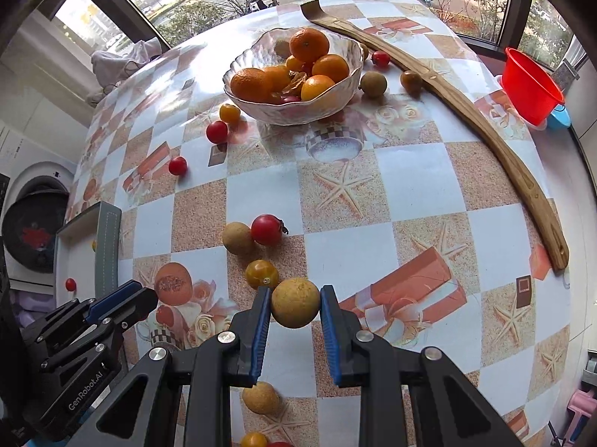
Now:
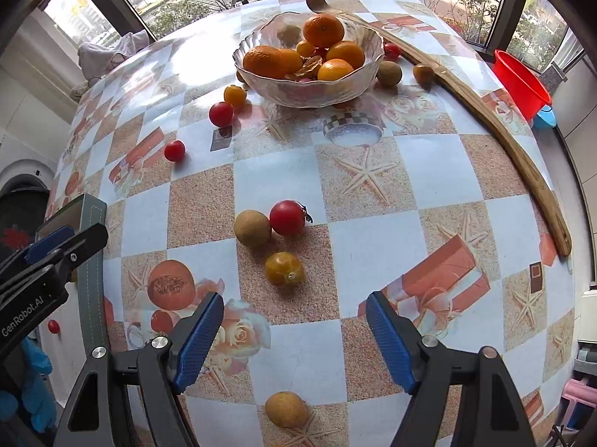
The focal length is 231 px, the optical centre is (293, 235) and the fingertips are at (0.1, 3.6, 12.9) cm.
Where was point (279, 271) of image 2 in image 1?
[256, 276]
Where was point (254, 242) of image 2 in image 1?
[237, 250]
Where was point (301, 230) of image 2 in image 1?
[280, 240]
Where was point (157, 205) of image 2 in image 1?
[163, 214]
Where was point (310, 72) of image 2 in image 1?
[294, 90]
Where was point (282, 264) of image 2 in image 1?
[258, 270]
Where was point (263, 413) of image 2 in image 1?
[243, 400]
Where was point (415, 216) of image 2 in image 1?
[388, 228]
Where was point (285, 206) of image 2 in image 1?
[264, 220]
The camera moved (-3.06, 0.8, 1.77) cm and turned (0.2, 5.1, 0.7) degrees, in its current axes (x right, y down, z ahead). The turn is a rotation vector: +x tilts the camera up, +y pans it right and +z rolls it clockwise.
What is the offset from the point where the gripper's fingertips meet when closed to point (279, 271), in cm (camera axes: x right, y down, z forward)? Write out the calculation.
In image 1: (256, 276)
Lens distortion: small
Corrected for the turn = (256, 276) rotated by (-0.2, -5.1, -0.7) degrees = (235, 278)
Disparity in x = 235 − 279 = -44 px
Pixels from centre = 235 − 293 = -58 px
Depth = (focal length × move right − pixels from centre × move ahead) ÷ disparity = (231 × (-3.06) − (-58) × 1.77) ÷ (-44) = (-706.86 − (-102.66)) ÷ (-44) = -604.2 ÷ (-44) = 13.7 cm
Right of the camera = (x − centre x) × depth ÷ focal length = (279 − 293) × 13.7 ÷ 231 = -0.8 cm
Down from the camera = (y − centre y) × depth ÷ focal length = (271 − 235) × 13.7 ÷ 231 = 2.1 cm
Offset = (right, down, depth) − fingertips = (-0.8, 2.1, 13.7) − (0.1, 3.6, 12.9) = (-0.9, -1.5, 0.8) cm
Is that point where the fingertips would close? maybe
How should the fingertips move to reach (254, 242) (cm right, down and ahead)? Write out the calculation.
In image 1: (237, 250)
Lens distortion: small
Corrected for the turn = (237, 250) rotated by (-0.2, -5.1, -0.7) degrees = (215, 252)
Disparity in x = 215 − 254 = -39 px
Pixels from centre = 215 − 293 = -78 px
Depth = (focal length × move right − pixels from centre × move ahead) ÷ disparity = (231 × (-3.06) − (-78) × 1.77) ÷ (-39) = (-706.86 − (-138.06)) ÷ (-39) = -568.8 ÷ (-39) = 14.6 cm
Right of the camera = (x − centre x) × depth ÷ focal length = (254 − 293) × 14.6 ÷ 231 = -2.5 cm
Down from the camera = (y − centre y) × depth ÷ focal length = (242 − 235) × 14.6 ÷ 231 = 0.4 cm
Offset = (right, down, depth) − fingertips = (-2.5, 0.4, 14.6) − (0.1, 3.6, 12.9) = (-2.6, -3.2, 1.7) cm
Is that point where the fingertips would close? no
